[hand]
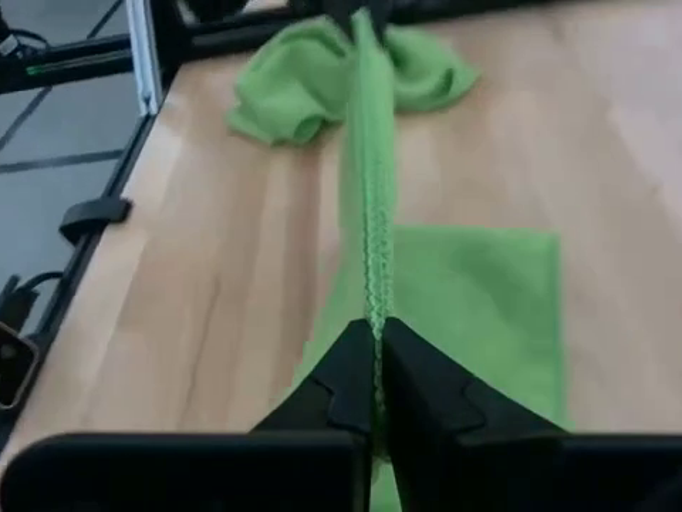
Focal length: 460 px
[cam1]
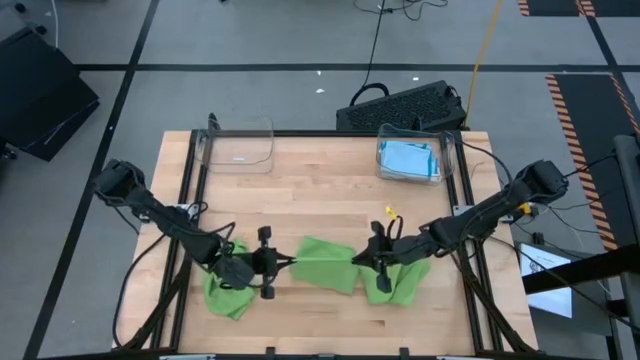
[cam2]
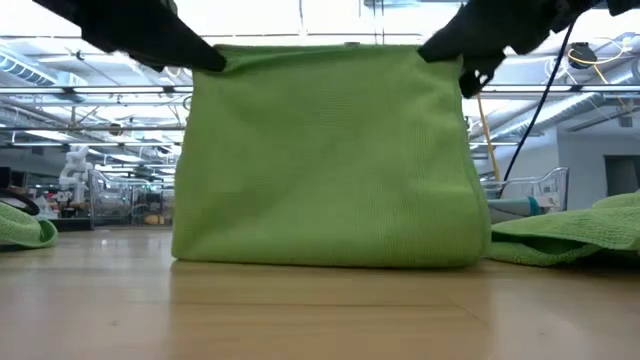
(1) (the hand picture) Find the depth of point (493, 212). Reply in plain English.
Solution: Point (493, 212) sits 12.9 in from the camera.
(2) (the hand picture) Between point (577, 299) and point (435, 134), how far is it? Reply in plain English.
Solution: The Euclidean distance from point (435, 134) to point (577, 299) measures 7.4 in.
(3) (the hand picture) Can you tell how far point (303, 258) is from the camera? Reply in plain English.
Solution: Point (303, 258) sits 12.9 in from the camera.
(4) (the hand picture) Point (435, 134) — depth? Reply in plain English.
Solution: The estimated depth of point (435, 134) from the camera is 15.5 in.
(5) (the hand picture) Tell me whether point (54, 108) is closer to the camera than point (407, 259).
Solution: No.
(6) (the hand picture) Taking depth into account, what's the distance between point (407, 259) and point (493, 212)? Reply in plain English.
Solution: The Euclidean distance from point (407, 259) to point (493, 212) measures 3.0 in.
